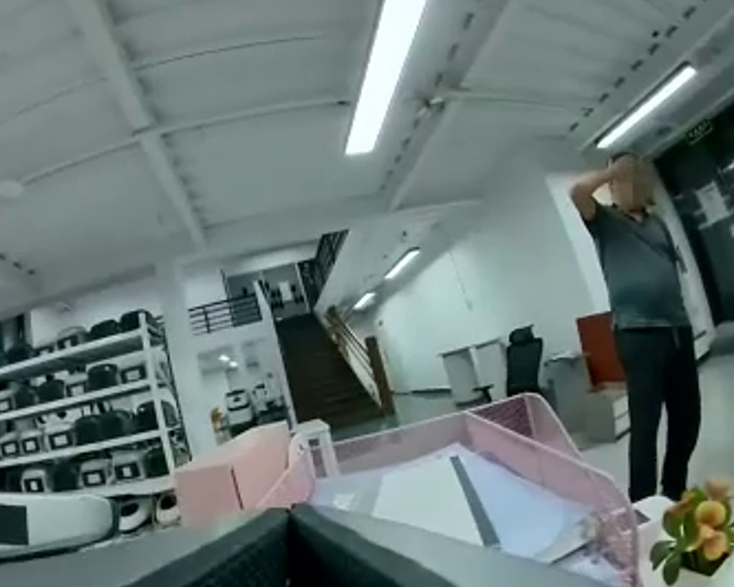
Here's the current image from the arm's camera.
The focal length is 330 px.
**which one closer to camera, point (x=203, y=173) or point (x=560, y=115)? Use a full sentence.**
Out of point (x=203, y=173) and point (x=560, y=115), closest to the camera is point (x=203, y=173).

**Which is further into the scene, point (x=270, y=111) or point (x=578, y=283)? Use a full sentence.**
Ranking point (x=270, y=111) and point (x=578, y=283) by depth, the farther comes out as point (x=578, y=283).

**So how far away from us is point (x=503, y=223) in this picture? No need to be exact. Use a full sentence.**
The image puts point (x=503, y=223) at a depth of 3.8 m.

**please estimate depth for point (x=400, y=193)
No need to be exact. Use a full sentence.**
Point (x=400, y=193) lies at roughly 3.4 m from the camera.

**distance camera point (x=58, y=186)
No need to be exact. Use a full sentence.**
Point (x=58, y=186) is at a depth of 1.8 m.

**Between point (x=503, y=223) and point (x=560, y=115), what's the distance? No need to be exact. Use a full sentence.**
The distance separating point (x=503, y=223) and point (x=560, y=115) is roughly 1.3 m.

